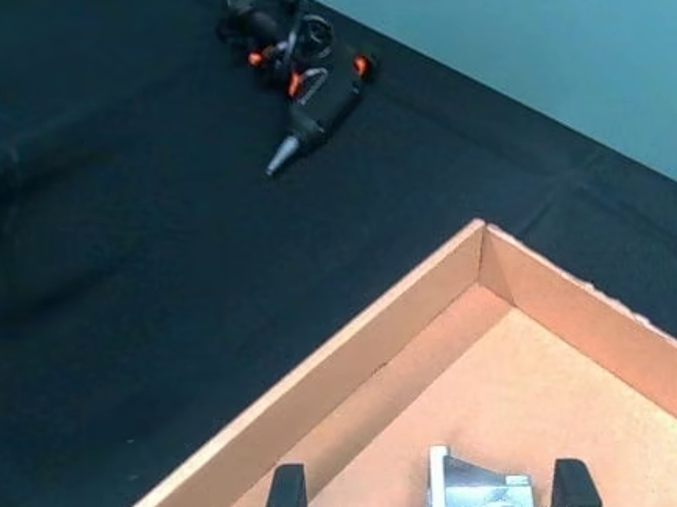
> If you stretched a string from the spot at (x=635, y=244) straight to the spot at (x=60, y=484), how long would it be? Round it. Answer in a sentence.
I'd say 29 cm.
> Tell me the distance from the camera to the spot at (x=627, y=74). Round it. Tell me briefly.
Around 62 cm.
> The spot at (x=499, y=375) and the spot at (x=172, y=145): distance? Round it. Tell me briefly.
Best guess: 24 cm.
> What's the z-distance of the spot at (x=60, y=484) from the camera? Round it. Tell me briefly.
Looks like 25 cm.
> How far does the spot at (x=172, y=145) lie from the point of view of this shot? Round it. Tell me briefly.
39 cm or so.
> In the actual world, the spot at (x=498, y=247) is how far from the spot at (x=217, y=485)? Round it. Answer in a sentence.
My estimate is 15 cm.
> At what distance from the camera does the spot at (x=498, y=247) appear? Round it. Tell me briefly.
27 cm, roughly.
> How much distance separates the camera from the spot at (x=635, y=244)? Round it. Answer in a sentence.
I'd estimate 31 cm.
